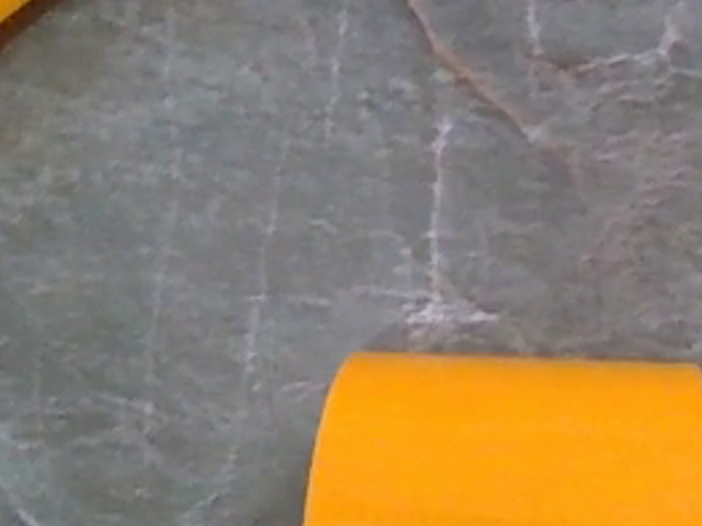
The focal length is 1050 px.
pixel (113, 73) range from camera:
4.3 inches
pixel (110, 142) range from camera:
4.3 inches
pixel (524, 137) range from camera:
4.0 inches
